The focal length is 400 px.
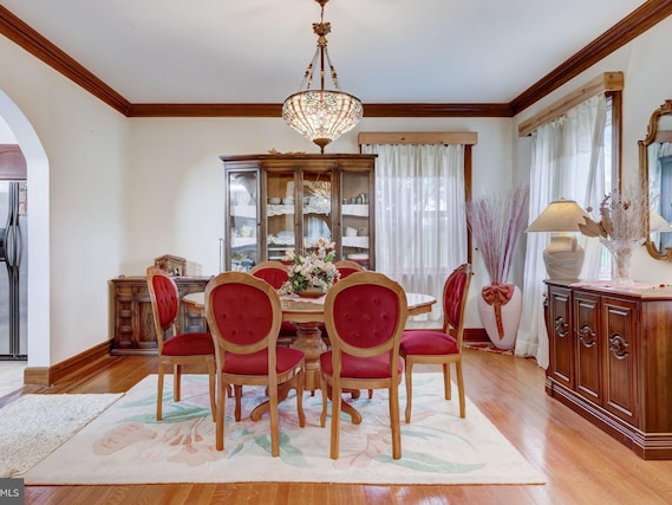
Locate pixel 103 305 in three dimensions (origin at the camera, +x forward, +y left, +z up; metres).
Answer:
(3.96, 2.38, -0.54)

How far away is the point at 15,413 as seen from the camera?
2569 mm

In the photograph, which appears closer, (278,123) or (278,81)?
(278,81)

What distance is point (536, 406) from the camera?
2849mm

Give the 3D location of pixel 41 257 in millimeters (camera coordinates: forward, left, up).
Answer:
(3120, 2378, -37)

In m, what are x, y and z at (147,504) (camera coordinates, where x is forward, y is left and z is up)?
(1.69, 0.82, -1.09)

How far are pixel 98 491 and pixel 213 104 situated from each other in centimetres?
384

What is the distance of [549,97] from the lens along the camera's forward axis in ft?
13.2

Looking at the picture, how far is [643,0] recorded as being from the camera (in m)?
2.66

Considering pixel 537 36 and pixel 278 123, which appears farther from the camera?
pixel 278 123

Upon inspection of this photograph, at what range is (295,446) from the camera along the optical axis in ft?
7.15

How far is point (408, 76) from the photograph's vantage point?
3.78 metres

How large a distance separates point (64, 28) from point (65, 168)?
1102 millimetres

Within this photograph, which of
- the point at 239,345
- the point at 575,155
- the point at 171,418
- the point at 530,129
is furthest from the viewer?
the point at 530,129

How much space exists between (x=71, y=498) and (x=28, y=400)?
1.51 metres

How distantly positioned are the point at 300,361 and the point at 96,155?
10.1 ft

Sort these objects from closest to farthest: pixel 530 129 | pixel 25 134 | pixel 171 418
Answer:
pixel 171 418 → pixel 25 134 → pixel 530 129

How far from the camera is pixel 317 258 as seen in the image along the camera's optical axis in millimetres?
2573

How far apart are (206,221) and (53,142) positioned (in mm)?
1673

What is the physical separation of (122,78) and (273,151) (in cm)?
157

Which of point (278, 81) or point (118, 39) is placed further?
point (278, 81)

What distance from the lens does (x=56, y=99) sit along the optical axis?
3.24 metres

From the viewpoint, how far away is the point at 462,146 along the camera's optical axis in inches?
181
